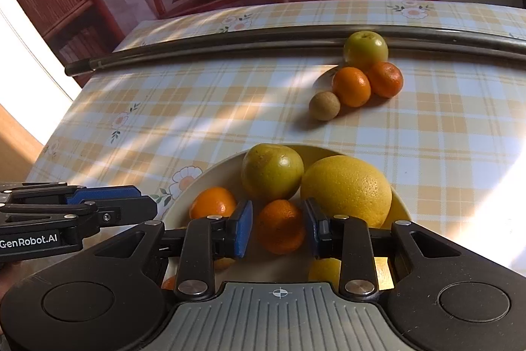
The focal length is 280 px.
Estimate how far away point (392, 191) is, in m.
0.179
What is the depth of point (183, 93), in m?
0.352
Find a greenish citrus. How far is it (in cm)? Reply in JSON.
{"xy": [272, 172], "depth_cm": 19.4}
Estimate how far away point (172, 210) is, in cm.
21.6
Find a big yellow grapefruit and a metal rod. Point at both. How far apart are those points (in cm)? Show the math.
Big yellow grapefruit: pixel (346, 190), depth ≈ 16.3 cm
Metal rod: pixel (222, 43), depth ≈ 36.5 cm
Offset across the image ≈ 19.6 cm
Depth offset = 36.5 - 16.3 = 20.2 cm
Total distance = √(offset across the image² + depth offset²) = √(19.6² + 20.2²) = 28.1 cm
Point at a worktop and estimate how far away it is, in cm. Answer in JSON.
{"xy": [461, 138], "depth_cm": 21.6}
